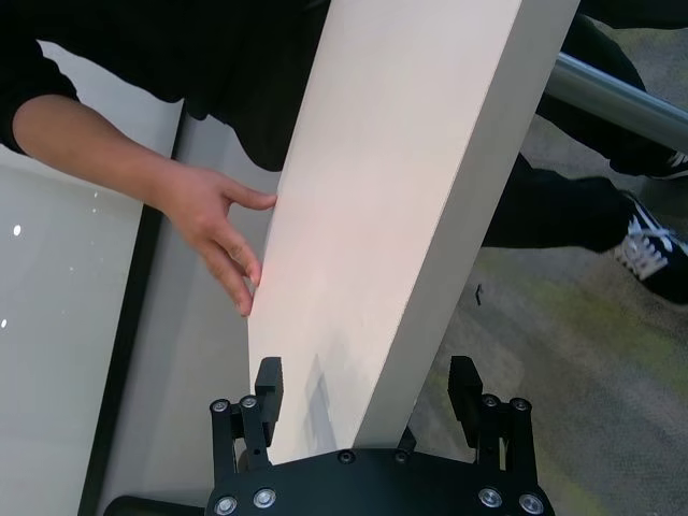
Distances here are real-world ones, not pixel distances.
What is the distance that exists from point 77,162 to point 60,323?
3.070 ft

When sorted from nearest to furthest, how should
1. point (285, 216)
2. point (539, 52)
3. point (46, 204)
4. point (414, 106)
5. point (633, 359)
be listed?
1. point (539, 52)
2. point (414, 106)
3. point (285, 216)
4. point (633, 359)
5. point (46, 204)

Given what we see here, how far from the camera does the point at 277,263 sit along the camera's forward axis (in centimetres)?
35.1

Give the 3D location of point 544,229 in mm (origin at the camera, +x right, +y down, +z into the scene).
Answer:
(374, -60, 765)

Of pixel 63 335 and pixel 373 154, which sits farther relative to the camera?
pixel 63 335

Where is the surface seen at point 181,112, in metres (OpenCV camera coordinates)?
(-0.411, -0.390, 1.090)

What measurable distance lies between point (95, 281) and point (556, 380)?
1246mm

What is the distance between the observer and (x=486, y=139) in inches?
4.38

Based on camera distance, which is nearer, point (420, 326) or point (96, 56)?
point (420, 326)

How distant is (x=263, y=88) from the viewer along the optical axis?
1.836 feet

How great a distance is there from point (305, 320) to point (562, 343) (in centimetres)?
98.2

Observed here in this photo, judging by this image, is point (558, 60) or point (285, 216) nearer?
point (558, 60)

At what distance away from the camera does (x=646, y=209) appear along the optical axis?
89.3 cm

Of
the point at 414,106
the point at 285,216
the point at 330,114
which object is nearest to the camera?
the point at 414,106

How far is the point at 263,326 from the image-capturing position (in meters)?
0.344

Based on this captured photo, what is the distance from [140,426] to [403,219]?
1.521m

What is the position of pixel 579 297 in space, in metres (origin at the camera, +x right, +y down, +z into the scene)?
(0.578, 0.084, 1.005)

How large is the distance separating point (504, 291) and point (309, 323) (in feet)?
3.809

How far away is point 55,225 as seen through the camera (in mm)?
1114

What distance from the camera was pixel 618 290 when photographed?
91.3cm

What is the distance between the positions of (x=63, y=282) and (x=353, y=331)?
4.159 feet

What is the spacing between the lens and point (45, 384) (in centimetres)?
124.1

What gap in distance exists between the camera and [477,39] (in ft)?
0.384
